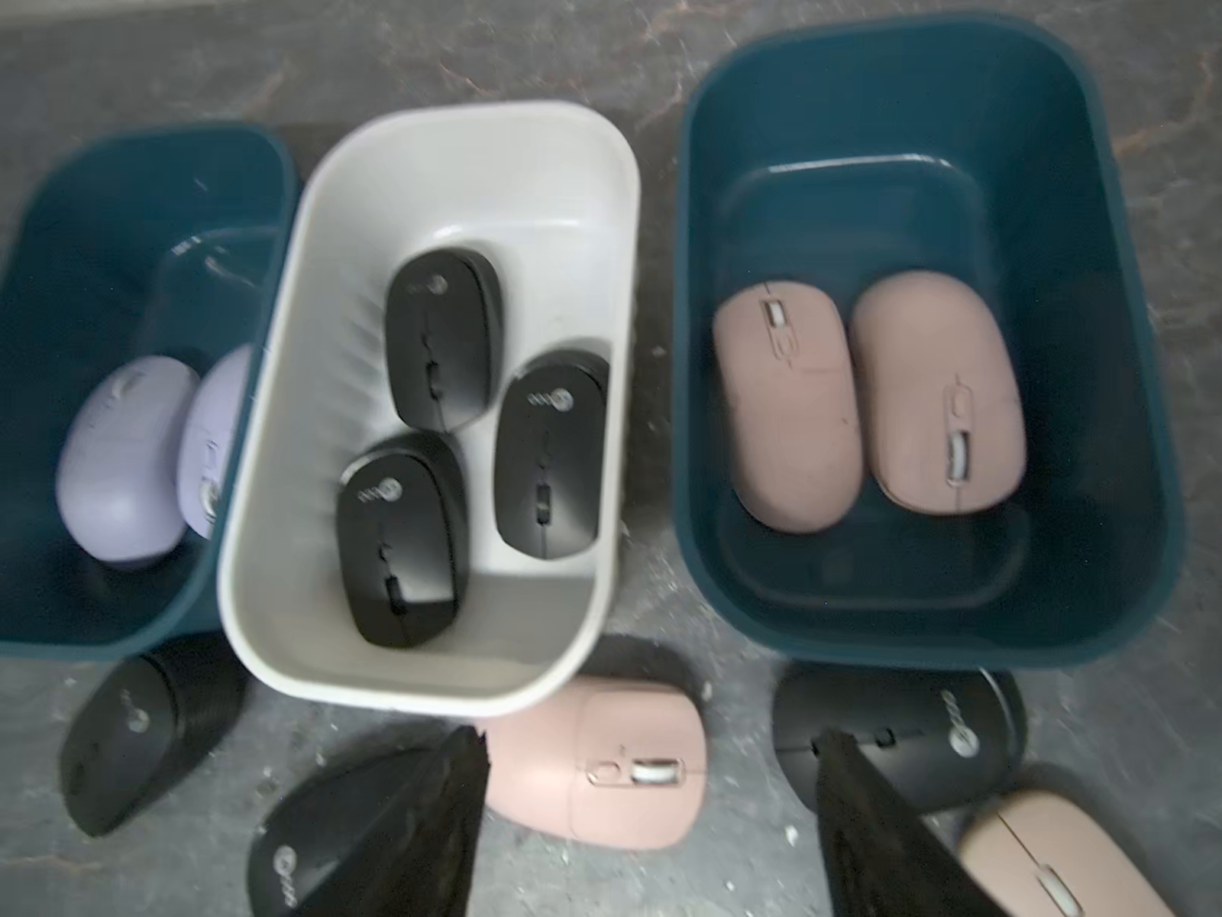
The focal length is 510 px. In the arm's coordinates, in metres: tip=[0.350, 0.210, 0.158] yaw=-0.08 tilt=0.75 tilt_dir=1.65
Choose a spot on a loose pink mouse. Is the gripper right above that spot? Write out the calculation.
Loose pink mouse: at (599, 766)
Going straight down, the gripper lands at: (702, 670)
Gap right in the picture ≈ -0.039 m
Gap up in the picture ≈ -0.030 m
Picture right, in the arm's axes = (cos(yaw), sin(yaw)) = (cos(-0.08), sin(-0.08)) = (0.997, -0.080)
Picture up, in the arm's axes = (-sin(yaw), cos(yaw)) = (0.080, 0.997)
Move = gap right · picture right + gap up · picture up = -0.039 · (0.997, -0.080) + (-0.030) · (0.080, 0.997) = (-0.041, -0.027) m
Goal = tip + move = (0.350, 0.210) + (-0.041, -0.027) = (0.309, 0.183) m
Length of the move = √((-0.041)² + (-0.027)²) = 0.049 m
Lined up (within 0.02 m)? 0.049 ≥ 0.02, so no
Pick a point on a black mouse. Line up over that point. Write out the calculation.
Black mouse: at (940, 708)
Going straight down, the gripper lands at: (702, 670)
Gap right in the picture ≈ 0.091 m
Gap up in the picture ≈ -0.008 m
Picture right, in the arm's axes = (cos(yaw), sin(yaw)) = (cos(-0.08), sin(-0.08)) = (0.997, -0.080)
Picture up, in the arm's axes = (-sin(yaw), cos(yaw)) = (0.080, 0.997)
Move = gap right · picture right + gap up · picture up = 0.091 · (0.997, -0.080) + (-0.008) · (0.080, 0.997) = (0.090, -0.015) m
Goal = tip + move = (0.350, 0.210) + (0.090, -0.015) = (0.440, 0.195) m
Length of the move = √(0.090² + (-0.015)²) = 0.091 m
Lined up before the move (within 0.02 m)? 0.091 ≥ 0.02, so no
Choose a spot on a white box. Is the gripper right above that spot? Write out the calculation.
White box: at (465, 174)
Going straight down, the gripper lands at: (702, 670)
Gap right in the picture ≈ -0.117 m
Gap up in the picture ≈ 0.226 m
Picture right, in the arm's axes = (cos(yaw), sin(yaw)) = (cos(-0.08), sin(-0.08)) = (0.997, -0.080)
Picture up, in the arm's axes = (-sin(yaw), cos(yaw)) = (0.080, 0.997)
Move = gap right · picture right + gap up · picture up = -0.117 · (0.997, -0.080) + 0.226 · (0.080, 0.997) = (-0.099, 0.235) m
Goal = tip + move = (0.350, 0.210) + (-0.099, 0.235) = (0.251, 0.445) m
Length of the move = √((-0.099)² + 0.235²) = 0.255 m
Lined up (within 0.02 m)? 0.255 ≥ 0.02, so no
